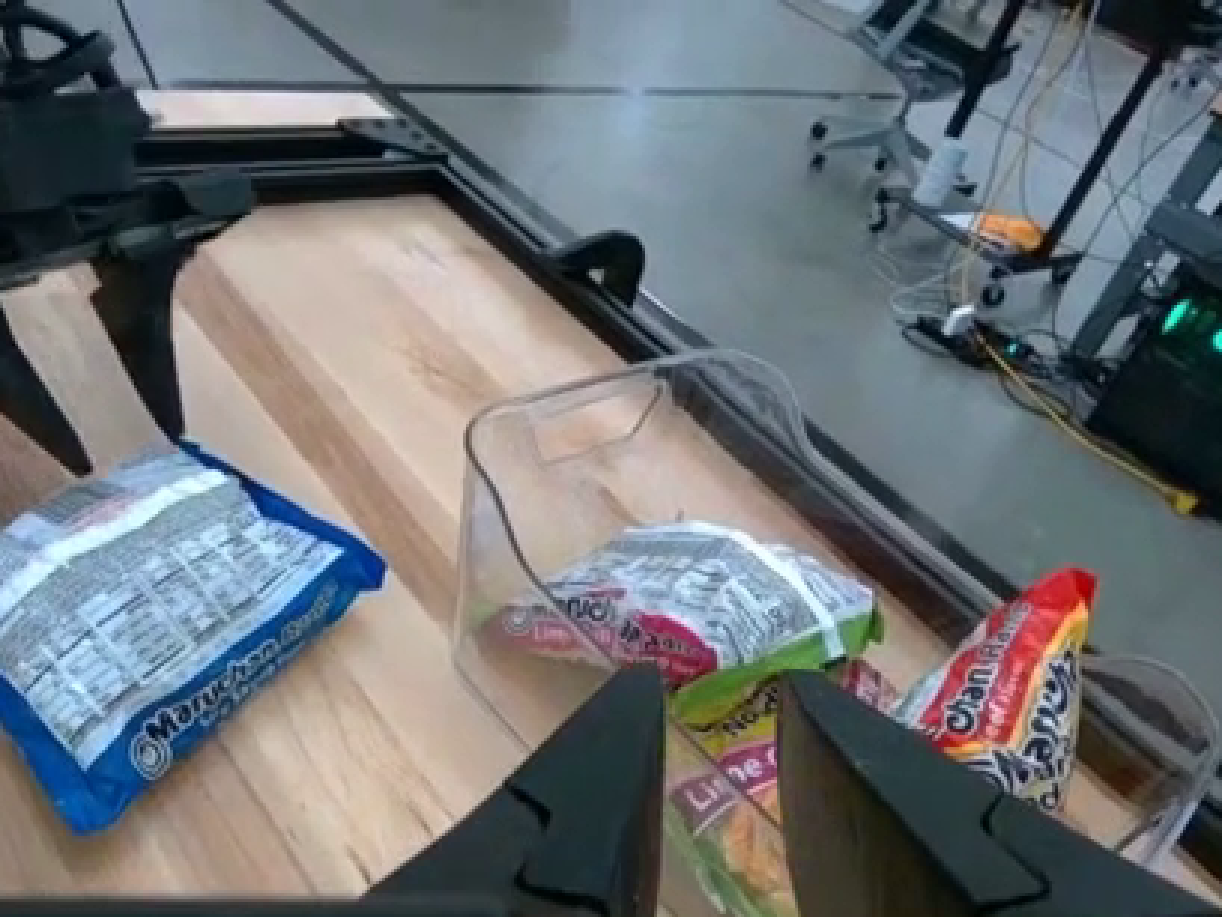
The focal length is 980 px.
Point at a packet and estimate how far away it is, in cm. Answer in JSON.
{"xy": [165, 580], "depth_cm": 32.8}
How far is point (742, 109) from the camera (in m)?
4.087
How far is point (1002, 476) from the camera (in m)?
2.470
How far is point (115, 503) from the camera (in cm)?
33.8
